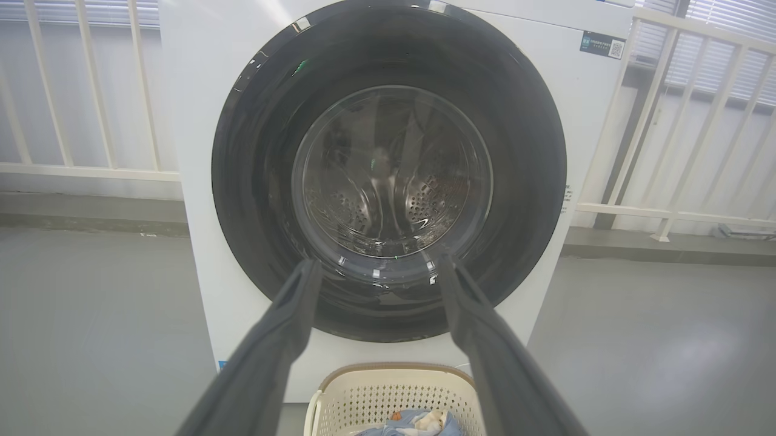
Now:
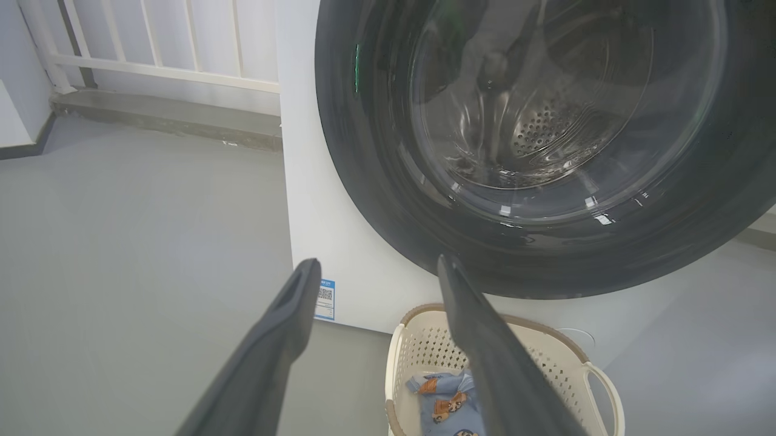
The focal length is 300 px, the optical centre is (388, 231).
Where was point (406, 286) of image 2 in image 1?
[318, 355]
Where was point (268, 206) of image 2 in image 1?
[190, 295]
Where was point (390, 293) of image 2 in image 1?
[308, 362]
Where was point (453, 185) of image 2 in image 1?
[339, 260]
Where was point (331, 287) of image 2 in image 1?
hidden
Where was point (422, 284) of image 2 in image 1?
[335, 349]
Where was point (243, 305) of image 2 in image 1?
[165, 403]
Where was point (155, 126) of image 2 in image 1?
[64, 226]
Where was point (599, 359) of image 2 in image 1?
hidden
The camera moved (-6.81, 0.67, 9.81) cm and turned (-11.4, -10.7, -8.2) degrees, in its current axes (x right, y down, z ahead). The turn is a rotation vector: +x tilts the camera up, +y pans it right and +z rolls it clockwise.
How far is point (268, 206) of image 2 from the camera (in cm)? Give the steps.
Match in image 1: (190, 295)
Lens distortion: small
Without the rotation = (190, 295) rotated by (11.4, 10.7, 8.2) degrees = (262, 209)
Parallax in x = 262 - 268 = -6 px, too small to triangulate
Estimated depth ≈ 93.7 cm
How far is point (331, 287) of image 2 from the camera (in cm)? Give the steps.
Match in image 1: hidden, so can't triangulate
Estimated depth ≈ 52.4 cm
